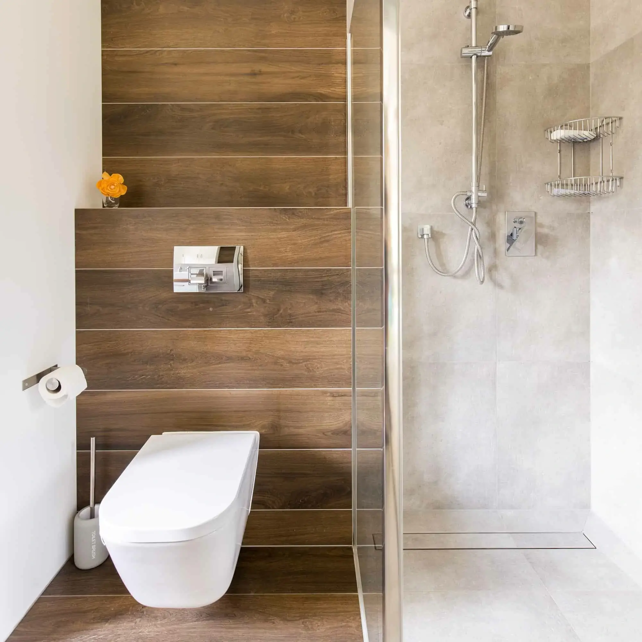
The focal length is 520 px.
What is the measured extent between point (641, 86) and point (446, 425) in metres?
1.33

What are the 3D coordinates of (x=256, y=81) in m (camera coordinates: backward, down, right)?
(-2.14, -0.99, -0.27)

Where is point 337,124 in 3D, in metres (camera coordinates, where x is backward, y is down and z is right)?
(-2.14, -0.81, 0.07)

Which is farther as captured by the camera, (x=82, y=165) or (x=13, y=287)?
(x=82, y=165)

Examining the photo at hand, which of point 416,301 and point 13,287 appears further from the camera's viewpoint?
point 416,301

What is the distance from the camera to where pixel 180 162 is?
2.16m

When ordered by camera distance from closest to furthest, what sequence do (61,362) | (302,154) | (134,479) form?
(134,479) → (61,362) → (302,154)

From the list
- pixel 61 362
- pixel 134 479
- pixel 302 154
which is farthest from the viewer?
pixel 302 154

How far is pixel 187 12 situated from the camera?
211 cm

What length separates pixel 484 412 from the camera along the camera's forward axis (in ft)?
6.72

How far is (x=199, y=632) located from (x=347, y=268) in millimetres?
1254

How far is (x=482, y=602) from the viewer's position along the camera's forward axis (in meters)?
1.65

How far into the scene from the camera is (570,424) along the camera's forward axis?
2.04m

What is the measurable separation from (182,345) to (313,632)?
1.03 meters

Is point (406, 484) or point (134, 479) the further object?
point (406, 484)

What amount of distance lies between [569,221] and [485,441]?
0.91 metres

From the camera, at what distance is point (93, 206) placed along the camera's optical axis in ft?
6.73

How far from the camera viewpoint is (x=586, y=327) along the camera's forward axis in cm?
200

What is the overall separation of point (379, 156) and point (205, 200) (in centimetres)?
127

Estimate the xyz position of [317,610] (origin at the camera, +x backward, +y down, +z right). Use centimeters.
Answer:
(-160, 90, -1)

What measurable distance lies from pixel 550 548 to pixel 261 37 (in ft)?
7.58

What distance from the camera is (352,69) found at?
1.83 metres

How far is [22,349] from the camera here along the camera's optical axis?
1.54m
